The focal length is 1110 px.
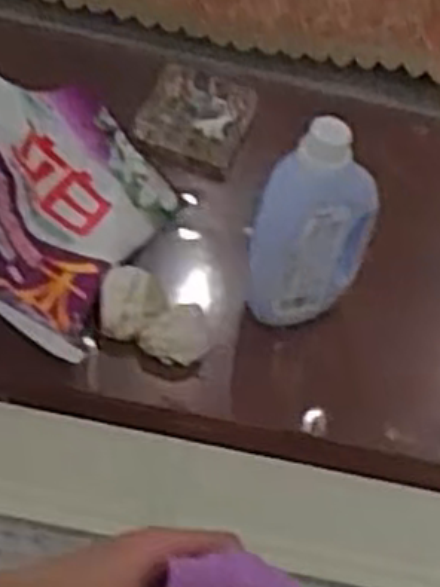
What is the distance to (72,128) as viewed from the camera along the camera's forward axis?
147.7 cm

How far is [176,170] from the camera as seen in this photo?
162.5 cm

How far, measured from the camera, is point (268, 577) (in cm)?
52.0

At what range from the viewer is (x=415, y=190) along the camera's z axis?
5.786ft

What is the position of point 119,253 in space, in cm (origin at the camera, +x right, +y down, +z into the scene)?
(-13.0, -5.0, 147.0)

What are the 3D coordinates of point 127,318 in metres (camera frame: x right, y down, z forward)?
(-0.114, 0.033, 1.385)

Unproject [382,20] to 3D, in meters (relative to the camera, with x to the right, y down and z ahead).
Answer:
(0.315, -0.522, 2.194)

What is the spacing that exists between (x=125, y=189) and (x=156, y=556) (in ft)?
3.373

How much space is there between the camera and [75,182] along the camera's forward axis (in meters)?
1.451

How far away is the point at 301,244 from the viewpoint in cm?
131.9

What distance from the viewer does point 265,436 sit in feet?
4.443

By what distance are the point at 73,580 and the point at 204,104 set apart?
1.242 metres

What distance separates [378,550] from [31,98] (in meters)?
0.752

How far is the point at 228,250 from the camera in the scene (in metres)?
1.528

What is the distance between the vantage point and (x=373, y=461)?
4.451 feet

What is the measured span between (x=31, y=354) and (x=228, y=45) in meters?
1.176
